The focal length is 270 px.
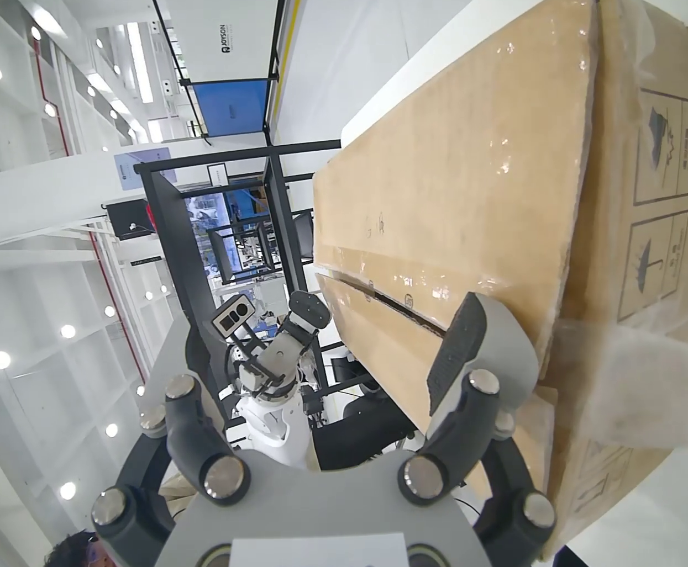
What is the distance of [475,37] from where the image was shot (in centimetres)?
24.7

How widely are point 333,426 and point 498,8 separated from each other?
1137 mm

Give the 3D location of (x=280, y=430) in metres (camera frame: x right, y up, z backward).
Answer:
(-0.102, -0.234, -0.426)

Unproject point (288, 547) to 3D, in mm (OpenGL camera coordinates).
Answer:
(-12, -55, -54)

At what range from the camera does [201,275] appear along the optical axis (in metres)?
0.874

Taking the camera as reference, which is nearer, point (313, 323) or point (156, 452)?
point (156, 452)

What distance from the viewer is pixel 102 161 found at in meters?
2.426

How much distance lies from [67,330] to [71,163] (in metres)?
2.282

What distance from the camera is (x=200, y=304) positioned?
0.781 m

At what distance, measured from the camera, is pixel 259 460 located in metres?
0.066

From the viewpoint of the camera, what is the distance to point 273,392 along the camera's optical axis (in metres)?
0.361

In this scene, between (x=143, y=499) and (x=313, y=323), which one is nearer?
(x=143, y=499)

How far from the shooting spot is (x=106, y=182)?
8.131ft

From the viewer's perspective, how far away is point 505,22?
216mm

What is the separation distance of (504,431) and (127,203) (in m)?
3.411

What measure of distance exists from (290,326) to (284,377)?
6.2 cm

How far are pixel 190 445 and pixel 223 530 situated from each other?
2.0 centimetres

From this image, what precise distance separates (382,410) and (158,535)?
3.464ft

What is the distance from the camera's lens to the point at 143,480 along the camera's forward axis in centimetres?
6.4

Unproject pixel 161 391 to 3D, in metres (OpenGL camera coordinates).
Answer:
(-0.056, -0.033, -0.080)
